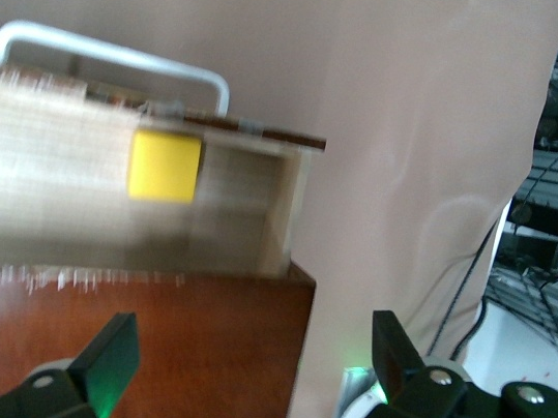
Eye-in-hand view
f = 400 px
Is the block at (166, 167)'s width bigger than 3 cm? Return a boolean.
true

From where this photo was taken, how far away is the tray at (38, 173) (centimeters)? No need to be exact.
32 cm

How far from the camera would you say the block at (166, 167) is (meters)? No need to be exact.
0.31 m

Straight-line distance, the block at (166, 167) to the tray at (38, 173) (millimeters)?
103 mm

